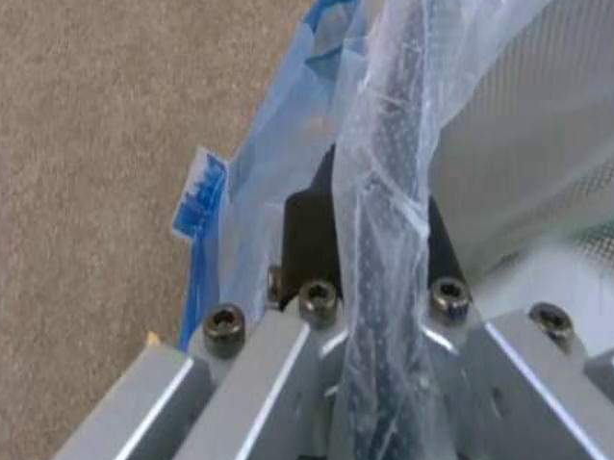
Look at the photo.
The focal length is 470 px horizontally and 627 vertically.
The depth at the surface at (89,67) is 36.7 cm.
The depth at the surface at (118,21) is 37.8 cm.
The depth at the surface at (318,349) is 9.5 cm.
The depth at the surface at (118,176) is 36.9 cm.
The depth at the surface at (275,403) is 7.6 cm.
